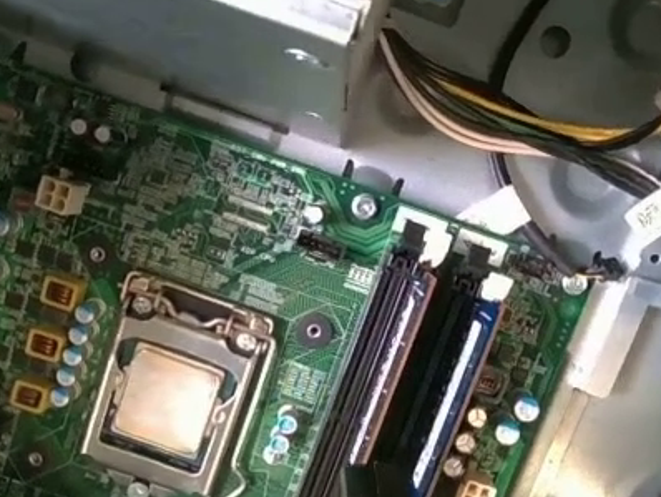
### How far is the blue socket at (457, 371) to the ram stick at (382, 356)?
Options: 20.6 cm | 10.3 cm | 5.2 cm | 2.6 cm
2.6 cm

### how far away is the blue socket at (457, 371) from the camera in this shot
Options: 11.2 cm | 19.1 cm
19.1 cm

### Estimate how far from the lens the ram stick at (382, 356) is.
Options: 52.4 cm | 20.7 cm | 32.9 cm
20.7 cm

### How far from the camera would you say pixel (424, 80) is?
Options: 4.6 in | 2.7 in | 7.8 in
7.8 in

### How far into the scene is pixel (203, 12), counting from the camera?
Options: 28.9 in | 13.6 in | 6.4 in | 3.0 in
3.0 in

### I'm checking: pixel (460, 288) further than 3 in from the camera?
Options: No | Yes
Yes

